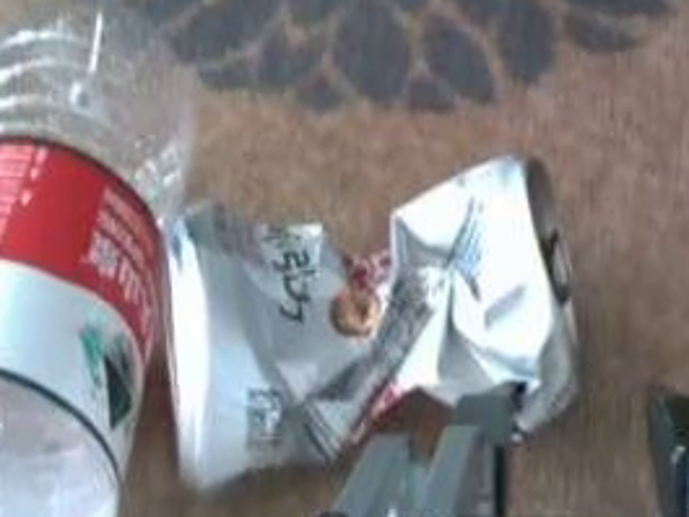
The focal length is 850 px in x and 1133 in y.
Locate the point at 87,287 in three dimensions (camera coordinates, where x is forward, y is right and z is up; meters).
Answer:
(0.217, -0.058, -0.004)

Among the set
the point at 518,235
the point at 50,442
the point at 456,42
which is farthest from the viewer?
the point at 456,42

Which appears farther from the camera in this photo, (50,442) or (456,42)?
(456,42)

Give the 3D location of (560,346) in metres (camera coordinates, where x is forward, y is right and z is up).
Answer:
(0.217, 0.056, -0.018)

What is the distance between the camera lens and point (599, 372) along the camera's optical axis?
0.254m

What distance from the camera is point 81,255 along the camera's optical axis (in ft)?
0.723

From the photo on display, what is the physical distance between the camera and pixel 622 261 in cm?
27.8

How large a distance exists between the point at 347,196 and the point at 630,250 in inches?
3.98

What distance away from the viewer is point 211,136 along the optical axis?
33.5 cm

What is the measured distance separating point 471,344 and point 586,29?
169 mm

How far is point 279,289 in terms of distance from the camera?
0.244 m

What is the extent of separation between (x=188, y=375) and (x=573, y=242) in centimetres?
13.1

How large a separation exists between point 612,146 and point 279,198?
12.3 cm

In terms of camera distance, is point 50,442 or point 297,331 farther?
point 297,331

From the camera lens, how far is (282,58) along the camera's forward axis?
359 millimetres

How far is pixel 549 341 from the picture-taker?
0.216 meters

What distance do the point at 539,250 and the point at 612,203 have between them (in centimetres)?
8.3

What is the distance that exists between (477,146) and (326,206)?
5.9 cm

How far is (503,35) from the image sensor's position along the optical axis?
35.7 cm

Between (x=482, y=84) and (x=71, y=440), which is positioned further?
(x=482, y=84)

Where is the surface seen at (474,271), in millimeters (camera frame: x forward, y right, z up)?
(232, 36, -3)

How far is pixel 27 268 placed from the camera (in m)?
0.212

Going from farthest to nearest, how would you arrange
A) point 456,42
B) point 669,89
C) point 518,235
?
point 456,42 → point 669,89 → point 518,235
